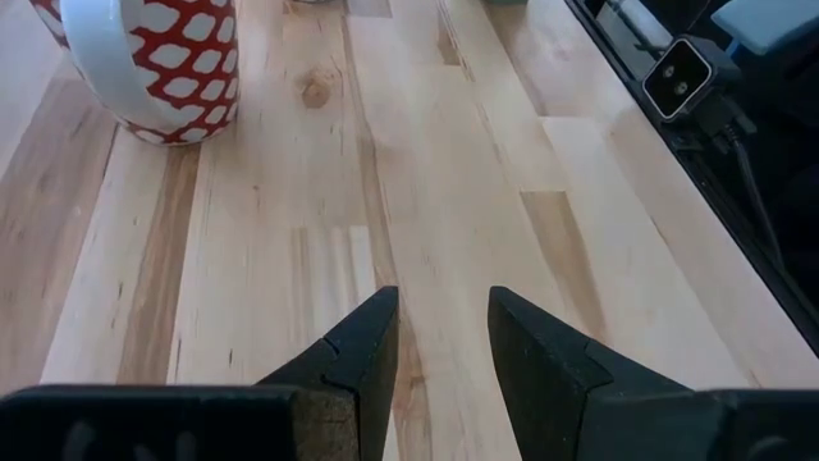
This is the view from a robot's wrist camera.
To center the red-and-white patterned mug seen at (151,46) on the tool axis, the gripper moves 4.7 inches to the left and 2.8 inches up.
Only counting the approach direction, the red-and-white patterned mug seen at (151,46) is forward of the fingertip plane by 3.5 inches.
